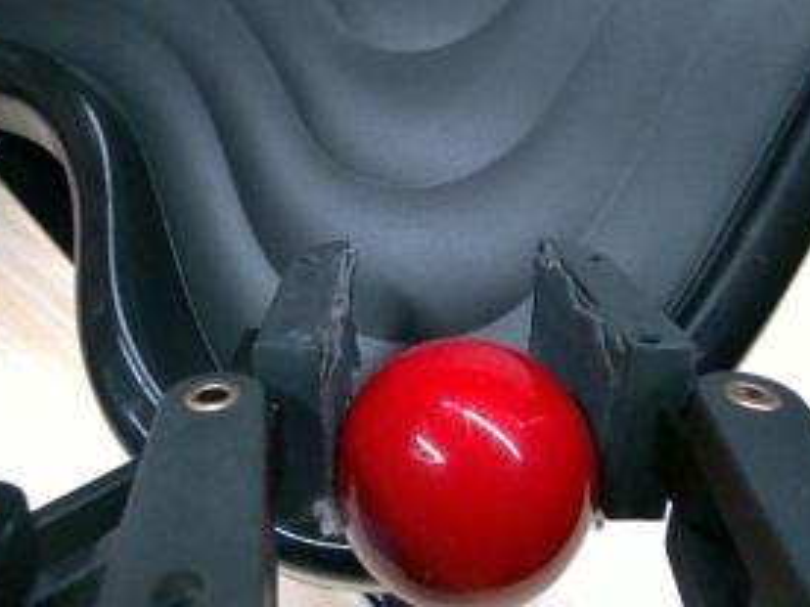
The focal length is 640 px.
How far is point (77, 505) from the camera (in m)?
0.063
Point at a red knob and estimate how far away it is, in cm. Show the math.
Location: (465, 467)
Endpoints: (338, 472), (597, 472)
Span in pixels = 597 - 338 = 259 px
Physical span ≈ 3.0 cm
Depth = focal length · physical span / span in pixels = 640 · 3.0 / 259 = 7.4 cm
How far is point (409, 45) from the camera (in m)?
0.163
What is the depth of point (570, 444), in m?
0.074
